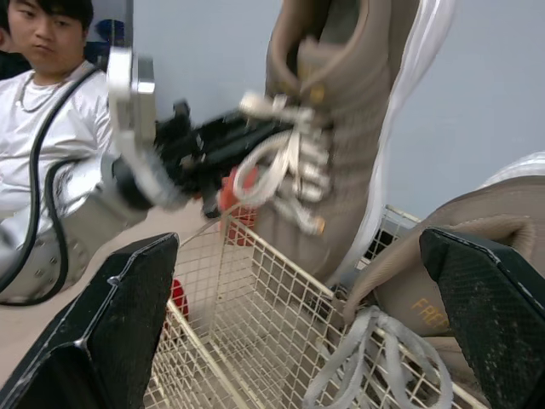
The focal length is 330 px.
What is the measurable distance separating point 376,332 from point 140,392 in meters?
0.134

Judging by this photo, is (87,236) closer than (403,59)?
No

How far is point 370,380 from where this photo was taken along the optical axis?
0.177 m

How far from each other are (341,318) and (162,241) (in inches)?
5.54

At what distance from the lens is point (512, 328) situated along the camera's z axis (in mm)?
64

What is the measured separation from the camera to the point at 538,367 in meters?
0.061

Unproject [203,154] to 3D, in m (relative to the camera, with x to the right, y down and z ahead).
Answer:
(-0.044, -0.036, 0.220)

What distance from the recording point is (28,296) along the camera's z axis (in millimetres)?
238

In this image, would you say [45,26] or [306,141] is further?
[45,26]

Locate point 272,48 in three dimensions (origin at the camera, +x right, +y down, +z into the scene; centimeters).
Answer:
(0.2, -9.3, 19.1)

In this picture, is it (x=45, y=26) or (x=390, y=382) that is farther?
(x=45, y=26)

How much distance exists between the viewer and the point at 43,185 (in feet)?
0.790

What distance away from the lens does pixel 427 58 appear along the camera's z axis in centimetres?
17.1

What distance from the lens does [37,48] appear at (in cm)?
85.8

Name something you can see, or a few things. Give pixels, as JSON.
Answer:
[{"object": "table", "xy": [32, 327]}]

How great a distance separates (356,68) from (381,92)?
22 mm

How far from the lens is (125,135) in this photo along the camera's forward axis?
0.604 feet

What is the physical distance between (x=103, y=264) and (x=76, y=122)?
0.972m
